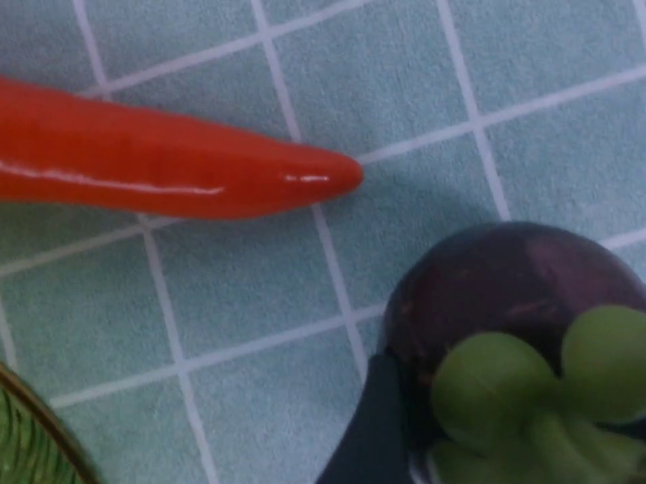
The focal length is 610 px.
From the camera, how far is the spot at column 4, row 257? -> 176 millimetres
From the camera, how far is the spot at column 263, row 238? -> 170 millimetres
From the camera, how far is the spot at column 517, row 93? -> 165 millimetres
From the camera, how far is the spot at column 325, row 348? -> 167 millimetres
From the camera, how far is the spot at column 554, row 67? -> 164 millimetres
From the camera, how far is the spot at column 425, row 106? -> 167 millimetres
